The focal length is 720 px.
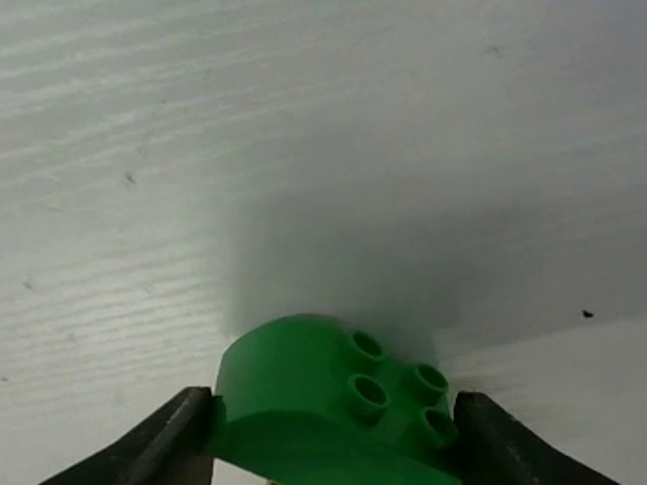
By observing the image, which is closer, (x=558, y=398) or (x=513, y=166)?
(x=513, y=166)

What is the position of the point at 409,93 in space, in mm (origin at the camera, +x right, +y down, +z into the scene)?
(16, -28, 139)

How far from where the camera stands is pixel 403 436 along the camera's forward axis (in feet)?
0.42

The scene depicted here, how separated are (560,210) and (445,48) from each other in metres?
0.04

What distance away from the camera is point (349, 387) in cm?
12.9

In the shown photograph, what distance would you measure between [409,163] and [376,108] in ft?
0.04

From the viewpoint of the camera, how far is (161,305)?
0.16 metres

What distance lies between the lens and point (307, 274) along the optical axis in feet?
0.51

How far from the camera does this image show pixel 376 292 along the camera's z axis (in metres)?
0.16

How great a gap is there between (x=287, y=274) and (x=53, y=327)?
0.06 metres

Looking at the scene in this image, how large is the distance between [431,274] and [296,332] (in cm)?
3.2

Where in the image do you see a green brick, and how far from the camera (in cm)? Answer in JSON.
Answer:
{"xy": [339, 420], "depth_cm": 12.4}

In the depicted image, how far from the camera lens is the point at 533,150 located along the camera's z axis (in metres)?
0.14

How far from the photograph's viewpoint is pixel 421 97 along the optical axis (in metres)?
0.14

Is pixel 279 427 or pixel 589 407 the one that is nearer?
pixel 279 427

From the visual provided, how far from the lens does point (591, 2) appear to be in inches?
5.15

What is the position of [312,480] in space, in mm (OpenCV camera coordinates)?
(-2, 44, 129)
